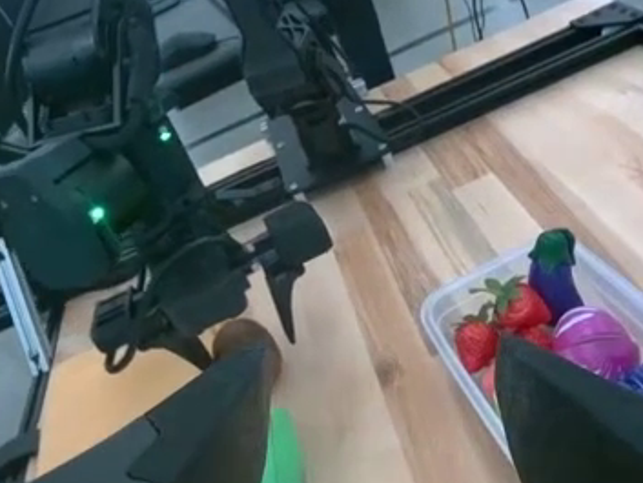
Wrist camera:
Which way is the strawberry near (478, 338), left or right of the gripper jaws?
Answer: Right
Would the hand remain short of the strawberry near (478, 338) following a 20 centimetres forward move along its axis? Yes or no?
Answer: Yes
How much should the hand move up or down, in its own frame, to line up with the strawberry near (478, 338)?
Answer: 13.1 centimetres down
